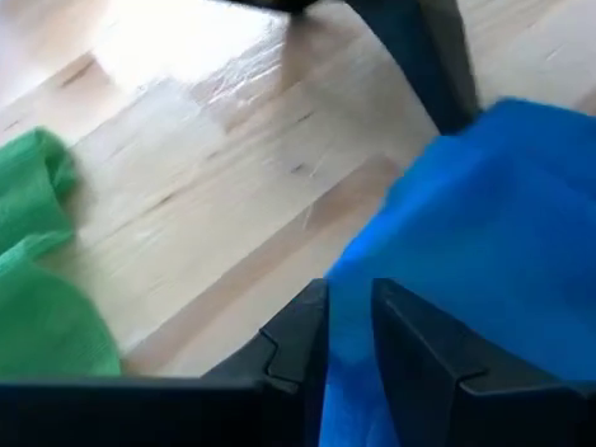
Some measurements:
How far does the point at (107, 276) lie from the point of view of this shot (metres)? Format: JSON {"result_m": 0.150}
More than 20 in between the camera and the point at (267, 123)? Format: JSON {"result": false}
